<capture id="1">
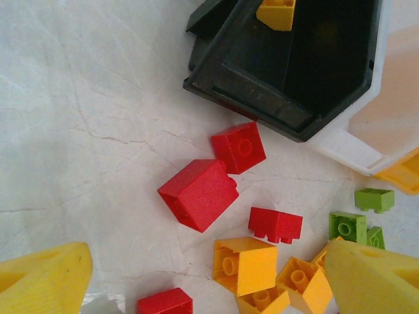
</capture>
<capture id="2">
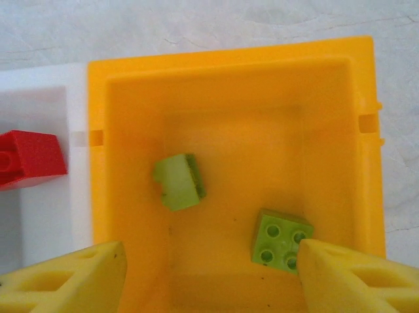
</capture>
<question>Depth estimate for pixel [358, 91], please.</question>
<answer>About 9.9 cm.</answer>
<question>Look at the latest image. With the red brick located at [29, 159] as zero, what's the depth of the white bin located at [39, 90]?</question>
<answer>Roughly -3.7 cm.</answer>
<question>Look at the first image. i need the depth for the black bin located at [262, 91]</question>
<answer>It's 17.7 cm away.</answer>
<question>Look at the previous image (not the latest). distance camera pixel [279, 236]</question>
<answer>It's roughly 20.3 cm from the lens.</answer>
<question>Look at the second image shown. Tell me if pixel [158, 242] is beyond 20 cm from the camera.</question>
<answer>No.</answer>
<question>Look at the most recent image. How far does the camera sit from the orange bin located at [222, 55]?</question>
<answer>10.7 cm.</answer>
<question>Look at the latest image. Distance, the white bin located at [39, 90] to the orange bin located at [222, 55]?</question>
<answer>Best guess: 8.9 cm.</answer>
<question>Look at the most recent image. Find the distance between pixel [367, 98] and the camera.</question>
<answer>I'd estimate 9.9 cm.</answer>
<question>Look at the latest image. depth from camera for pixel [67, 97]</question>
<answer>The depth is 11.7 cm.</answer>
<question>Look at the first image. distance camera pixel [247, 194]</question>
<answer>Approximately 22.5 cm.</answer>
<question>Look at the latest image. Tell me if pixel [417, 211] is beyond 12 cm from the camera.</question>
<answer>Yes.</answer>
